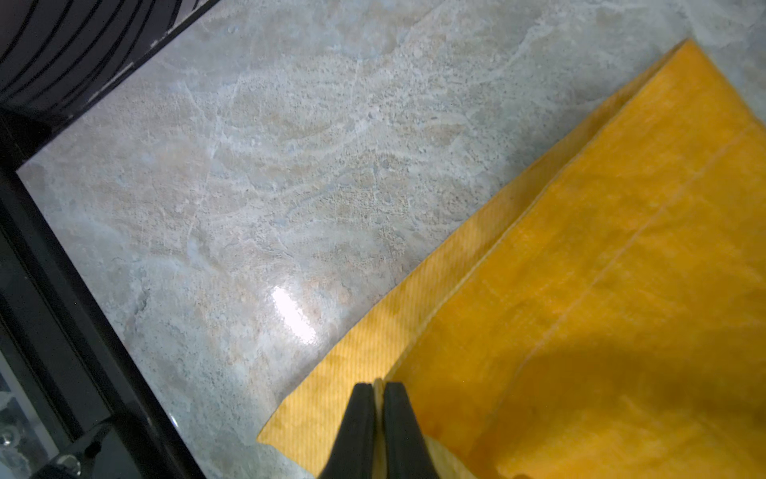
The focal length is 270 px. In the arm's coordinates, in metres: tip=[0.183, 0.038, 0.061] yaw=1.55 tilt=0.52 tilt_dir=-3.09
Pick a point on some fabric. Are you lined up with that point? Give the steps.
Fabric: pixel (570, 338)
Going straight down, the gripper lands at: (383, 344)
Offset right in the image: about 0.095 m
Offset up in the image: about 0.005 m
Image right, in the arm's axes = (cos(yaw), sin(yaw)) = (cos(1.55), sin(1.55)) = (0.021, 1.000)
Image up, in the arm's axes = (-sin(yaw), cos(yaw)) = (-1.000, 0.021)
Move = offset right * image right + offset up * image up = 0.095 * (0.021, 1.000) + 0.005 * (-1.000, 0.021) = (-0.003, 0.095) m
Goal = tip + move = (0.183, 0.038) + (-0.003, 0.095) = (0.180, 0.133) m
Distance to move = sqrt((-0.003)^2 + 0.095^2) = 0.095 m
Lined up (within 0.02 m)? 0.095 >= 0.02, so no
